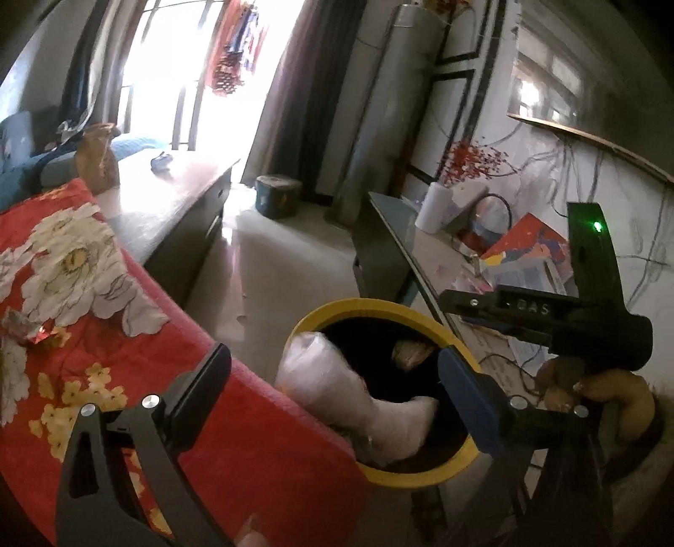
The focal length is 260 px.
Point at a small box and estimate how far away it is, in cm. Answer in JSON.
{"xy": [277, 197], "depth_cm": 161.0}
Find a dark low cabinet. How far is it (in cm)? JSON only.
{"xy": [177, 202], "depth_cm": 68.7}
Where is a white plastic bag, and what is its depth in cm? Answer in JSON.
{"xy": [358, 404], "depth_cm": 17.6}
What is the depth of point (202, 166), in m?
1.058
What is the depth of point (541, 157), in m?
0.622
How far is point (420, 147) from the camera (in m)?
1.553
